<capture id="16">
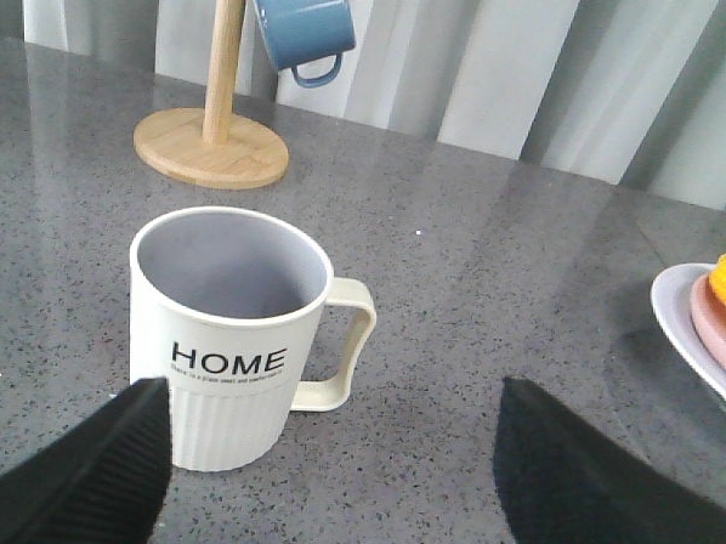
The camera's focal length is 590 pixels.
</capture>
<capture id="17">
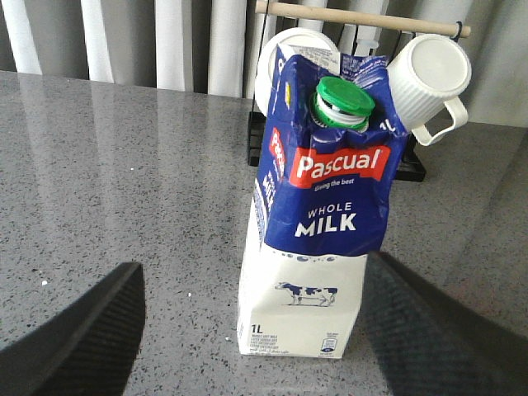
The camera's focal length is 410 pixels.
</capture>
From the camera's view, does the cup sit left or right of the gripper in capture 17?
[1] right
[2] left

1

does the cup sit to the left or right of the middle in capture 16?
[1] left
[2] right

1

